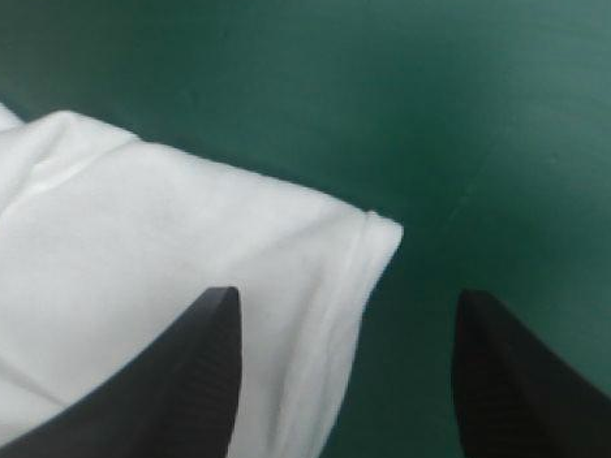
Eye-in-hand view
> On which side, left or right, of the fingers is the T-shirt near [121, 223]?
Left for the T-shirt near [121, 223].
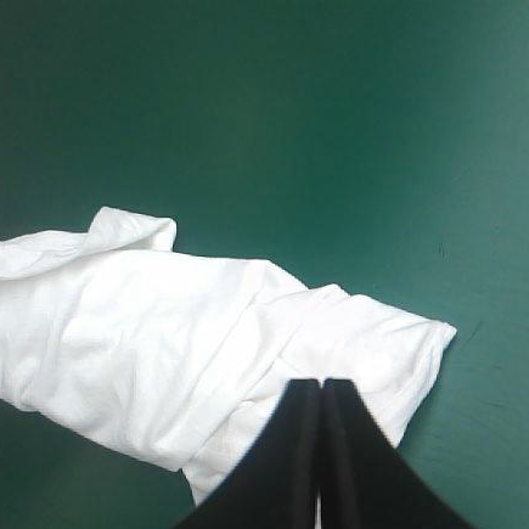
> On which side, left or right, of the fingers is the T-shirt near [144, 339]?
Left for the T-shirt near [144, 339].
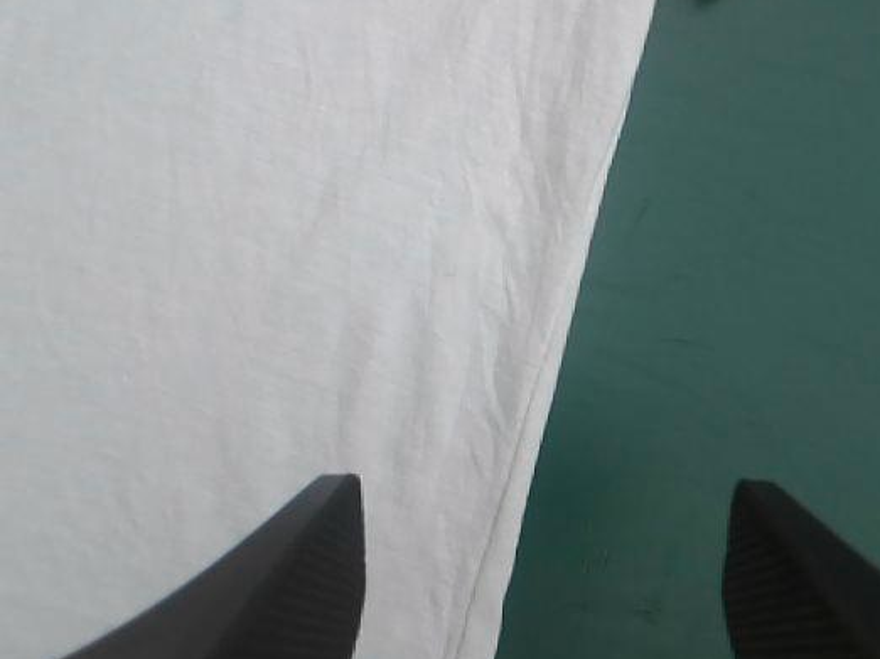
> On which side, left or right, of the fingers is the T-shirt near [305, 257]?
Left for the T-shirt near [305, 257].
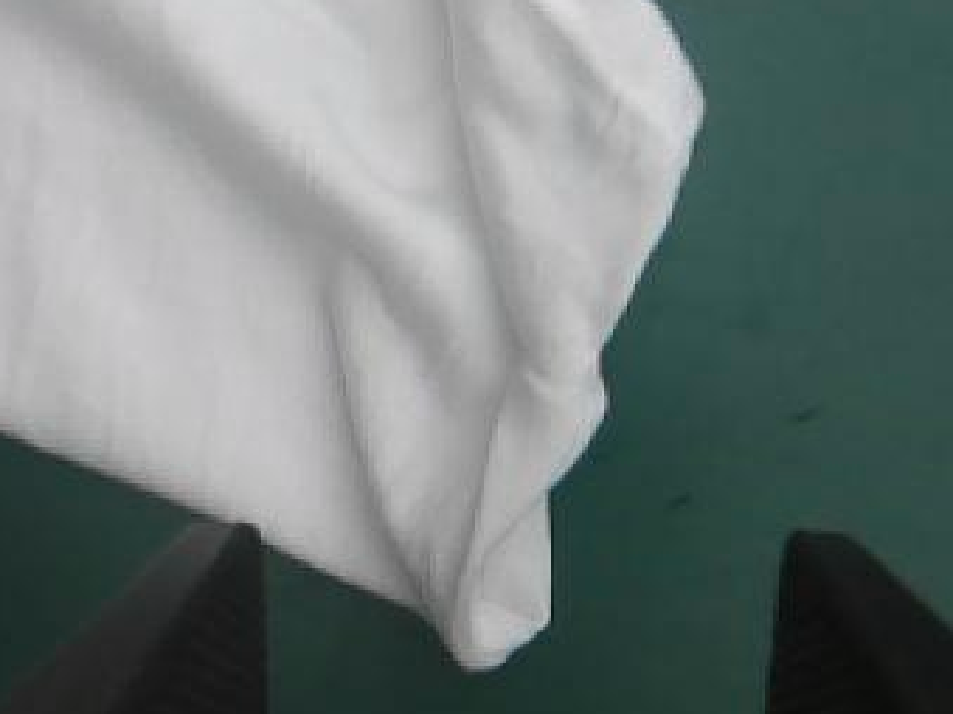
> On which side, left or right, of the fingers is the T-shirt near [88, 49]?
Left for the T-shirt near [88, 49].
